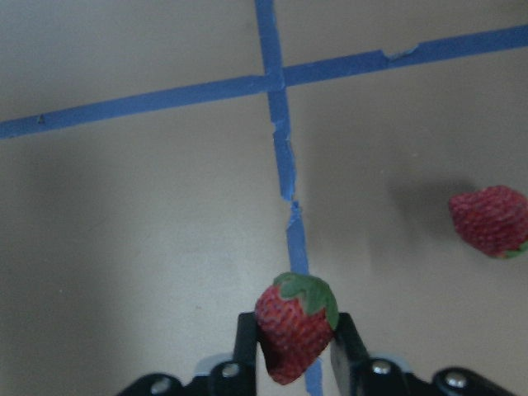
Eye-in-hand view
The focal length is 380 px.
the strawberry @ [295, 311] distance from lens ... 137 mm
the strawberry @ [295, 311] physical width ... 29 mm
